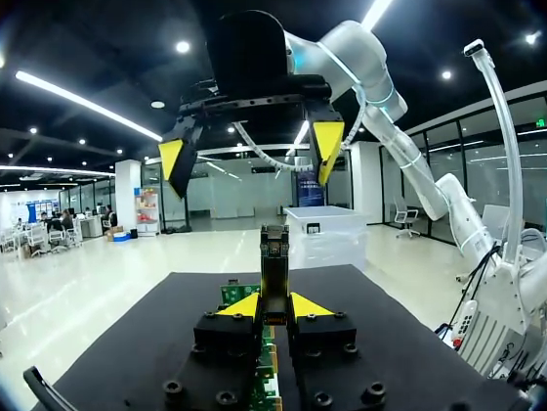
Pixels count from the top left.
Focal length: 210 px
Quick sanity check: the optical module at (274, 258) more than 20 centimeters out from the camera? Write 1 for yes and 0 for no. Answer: 0
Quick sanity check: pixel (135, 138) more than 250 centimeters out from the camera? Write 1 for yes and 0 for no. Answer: 1
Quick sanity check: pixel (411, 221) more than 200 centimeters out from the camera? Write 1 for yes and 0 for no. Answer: 1
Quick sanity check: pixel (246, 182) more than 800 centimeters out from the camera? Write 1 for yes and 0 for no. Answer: 0
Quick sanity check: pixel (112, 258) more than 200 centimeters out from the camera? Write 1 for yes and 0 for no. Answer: 1
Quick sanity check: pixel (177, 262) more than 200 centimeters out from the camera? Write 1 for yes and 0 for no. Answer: 1
